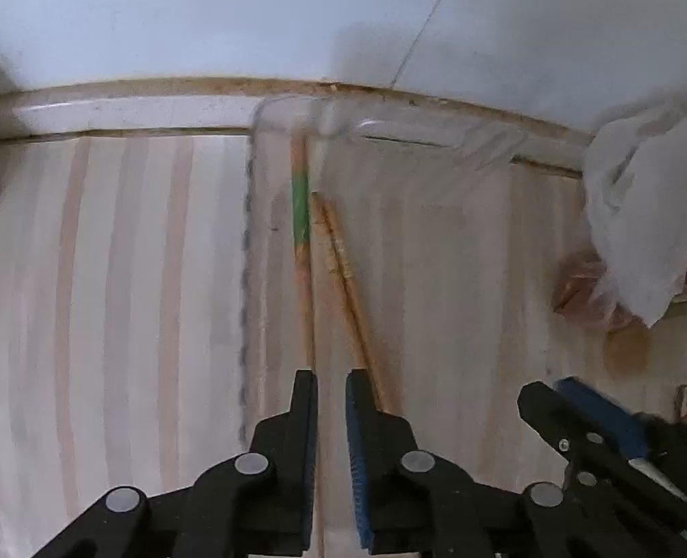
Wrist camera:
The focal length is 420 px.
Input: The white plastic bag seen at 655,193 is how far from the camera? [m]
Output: The depth is 0.185 m.
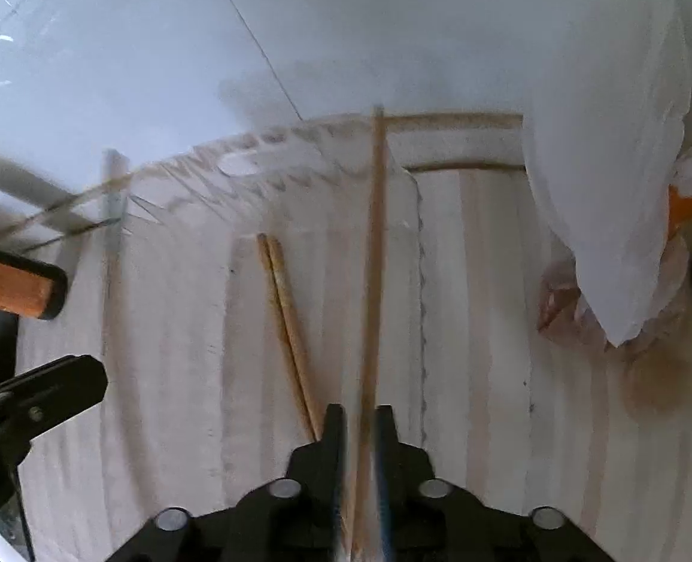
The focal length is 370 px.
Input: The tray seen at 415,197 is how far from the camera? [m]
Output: The depth is 0.253 m.
